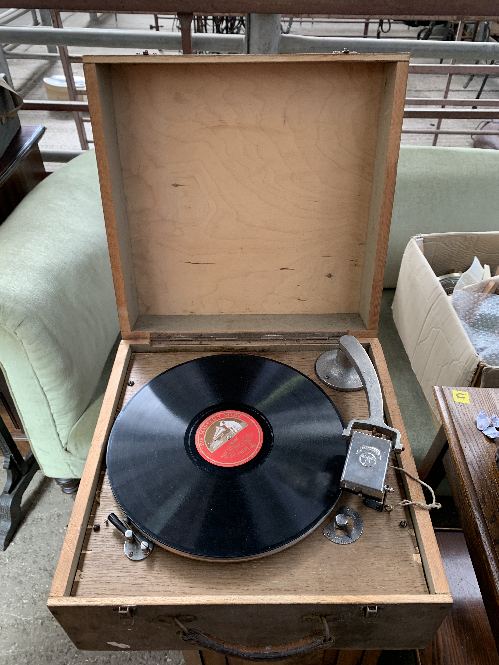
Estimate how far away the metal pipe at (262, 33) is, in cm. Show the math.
Opposite edges: (264, 13), (264, 53)
Real size ≈ 12.6 cm
Size in the image = 53 - 13 = 40 px
Focal length ≈ 480 px
Depth = focal length · real size / size in the image = 480 · 12.6 / 40 = 151.2 cm
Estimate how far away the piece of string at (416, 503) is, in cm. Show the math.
Opposite edges: (389, 505), (441, 505)
Real size ≈ 8.5 cm
Size in the image = 441 - 389 = 52 px
Depth = focal length · real size / size in the image = 480 · 8.5 / 52 = 78.5 cm
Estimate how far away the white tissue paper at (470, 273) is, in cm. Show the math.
Opposite edges: (478, 259), (453, 292)
Real size ≈ 13.4 cm
Size in the image = √((478 - 453)² + (292 - 259)²) = 41 px
Depth = focal length · real size / size in the image = 480 · 13.4 / 41 = 156.9 cm
